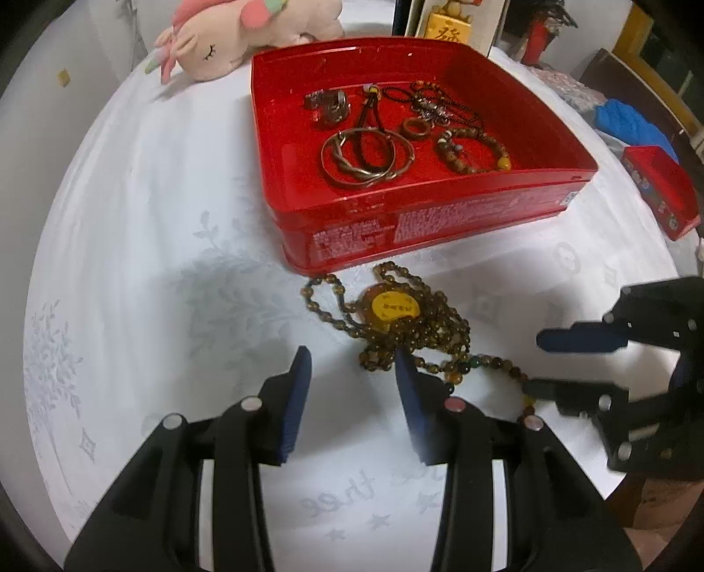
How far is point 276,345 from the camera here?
153mm

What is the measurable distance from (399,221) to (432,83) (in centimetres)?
26.4

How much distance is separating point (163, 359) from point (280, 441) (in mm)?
136

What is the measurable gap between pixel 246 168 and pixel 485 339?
22.4 centimetres

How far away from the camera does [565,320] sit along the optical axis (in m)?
0.158

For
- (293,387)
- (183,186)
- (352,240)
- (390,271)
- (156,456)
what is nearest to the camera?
(156,456)

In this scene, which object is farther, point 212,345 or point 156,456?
point 212,345

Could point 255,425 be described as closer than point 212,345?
Yes

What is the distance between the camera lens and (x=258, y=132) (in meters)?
0.125

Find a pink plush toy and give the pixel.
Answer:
(246, 26)

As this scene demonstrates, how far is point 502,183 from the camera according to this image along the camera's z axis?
12.6cm

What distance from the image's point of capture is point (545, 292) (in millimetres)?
166

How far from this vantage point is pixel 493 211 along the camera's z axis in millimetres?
153

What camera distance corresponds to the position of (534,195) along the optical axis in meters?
0.145

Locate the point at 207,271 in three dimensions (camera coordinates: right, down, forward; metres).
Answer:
(-0.102, -0.013, 0.168)

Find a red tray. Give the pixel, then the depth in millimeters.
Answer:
(439, 228), 154 millimeters

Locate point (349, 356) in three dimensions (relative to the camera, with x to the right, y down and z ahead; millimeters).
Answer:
(-2, 38, 151)

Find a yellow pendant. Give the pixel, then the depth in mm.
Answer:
(391,307), 154 mm

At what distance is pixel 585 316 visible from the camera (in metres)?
0.159

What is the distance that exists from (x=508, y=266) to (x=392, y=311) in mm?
96

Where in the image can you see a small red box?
[660, 188]
